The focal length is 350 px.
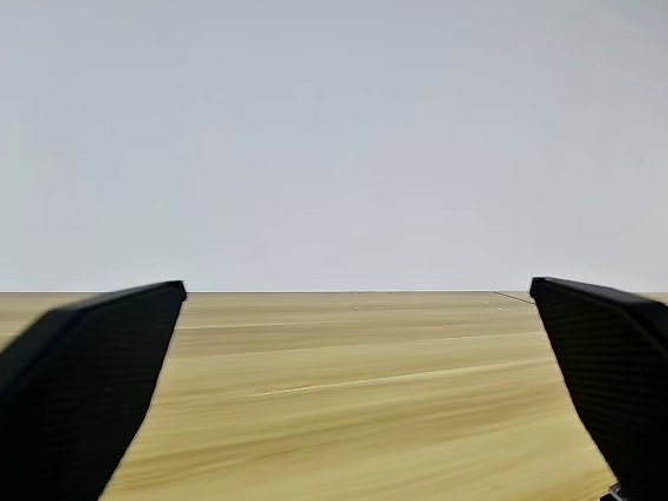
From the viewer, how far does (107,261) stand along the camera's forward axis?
0.554 metres

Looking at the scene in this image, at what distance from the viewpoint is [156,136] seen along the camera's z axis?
0.554 meters

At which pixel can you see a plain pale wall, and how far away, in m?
(321,113), 0.645 m

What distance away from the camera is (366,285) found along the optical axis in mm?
770

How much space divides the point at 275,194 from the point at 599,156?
30.30 inches

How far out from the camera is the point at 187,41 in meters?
0.554

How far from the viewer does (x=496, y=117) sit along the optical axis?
76.3 cm

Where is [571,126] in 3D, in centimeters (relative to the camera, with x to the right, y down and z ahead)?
(52.7, -27.5, 82.3)

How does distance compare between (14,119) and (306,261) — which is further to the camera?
(306,261)

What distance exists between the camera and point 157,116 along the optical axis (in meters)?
0.553

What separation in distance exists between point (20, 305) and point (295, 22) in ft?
1.970

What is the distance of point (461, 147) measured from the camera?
0.753 m

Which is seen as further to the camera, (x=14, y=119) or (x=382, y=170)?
(x=382, y=170)

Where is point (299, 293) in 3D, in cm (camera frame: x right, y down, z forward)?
(-7.2, 9.2, 74.2)

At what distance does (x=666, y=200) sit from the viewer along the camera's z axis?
37.67 inches

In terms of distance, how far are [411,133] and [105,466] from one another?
2.399 feet

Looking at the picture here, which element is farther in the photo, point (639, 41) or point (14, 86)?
point (639, 41)

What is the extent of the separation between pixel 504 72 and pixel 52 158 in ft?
2.648
